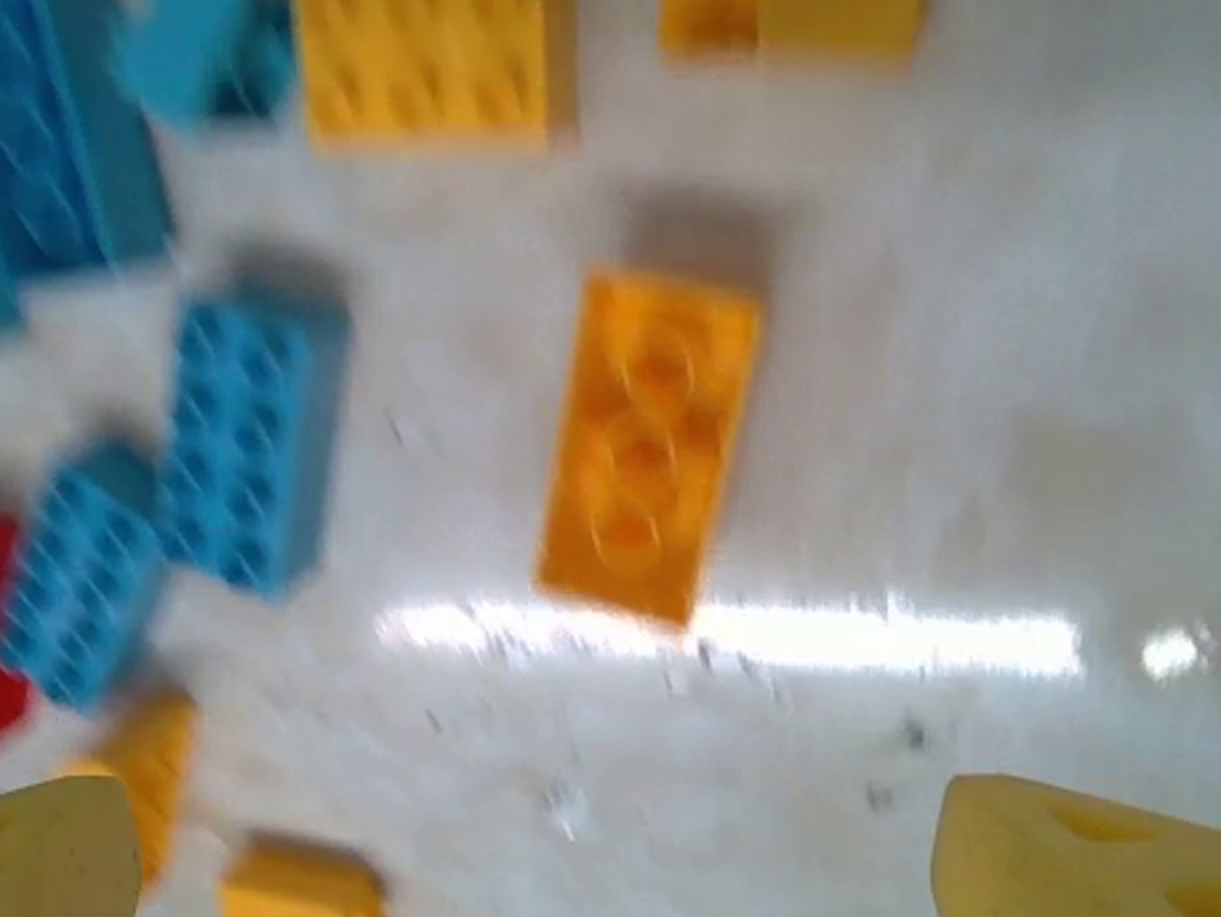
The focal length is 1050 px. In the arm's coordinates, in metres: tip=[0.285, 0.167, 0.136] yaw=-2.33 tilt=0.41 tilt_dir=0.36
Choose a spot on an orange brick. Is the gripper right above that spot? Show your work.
Orange brick: pixel (649, 443)
Where the gripper would land: (761, 451)
Error right in the image ~ -0.018 m
Error up in the image ~ 0.005 m
Image right, in the arm's axes = (cos(yaw), sin(yaw)) = (cos(-2.33), sin(-2.33)) = (-0.688, -0.725)
Image up, in the arm's axes = (-sin(yaw), cos(yaw)) = (0.725, -0.688)
Move = error right * image right + error up * image up = -0.018 * (-0.688, -0.725) + 0.005 * (0.725, -0.688) = (0.016, 0.010) m
Target = tip + move = (0.285, 0.167) + (0.016, 0.010) = (0.301, 0.177) m
Length of the move = sqrt(0.016**2 + 0.010**2) = 0.019 m
Lined up (within 0.02 m)? 0.019 < 0.02, so yes
